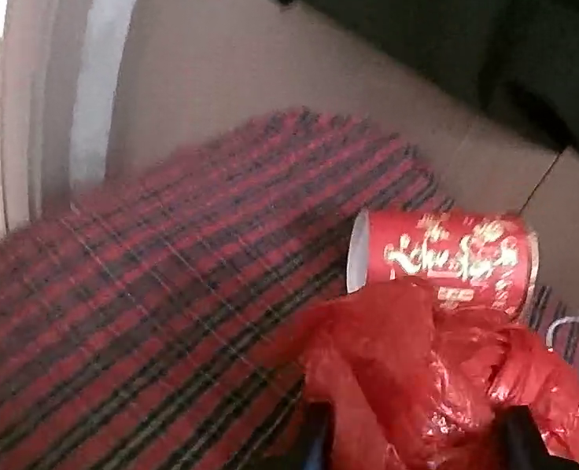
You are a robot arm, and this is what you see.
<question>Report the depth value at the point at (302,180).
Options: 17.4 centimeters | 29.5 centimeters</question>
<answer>29.5 centimeters</answer>
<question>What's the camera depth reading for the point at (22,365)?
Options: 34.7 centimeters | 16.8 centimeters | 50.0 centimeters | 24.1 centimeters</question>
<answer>16.8 centimeters</answer>
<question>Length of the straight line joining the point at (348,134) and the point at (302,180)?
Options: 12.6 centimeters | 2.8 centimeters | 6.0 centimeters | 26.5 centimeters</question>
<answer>6.0 centimeters</answer>
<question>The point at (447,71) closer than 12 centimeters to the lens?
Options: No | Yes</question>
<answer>No</answer>
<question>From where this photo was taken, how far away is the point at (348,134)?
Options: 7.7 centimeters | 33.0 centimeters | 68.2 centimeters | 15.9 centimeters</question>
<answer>33.0 centimeters</answer>
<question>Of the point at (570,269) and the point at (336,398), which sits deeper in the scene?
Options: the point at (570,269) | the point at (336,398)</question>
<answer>the point at (570,269)</answer>
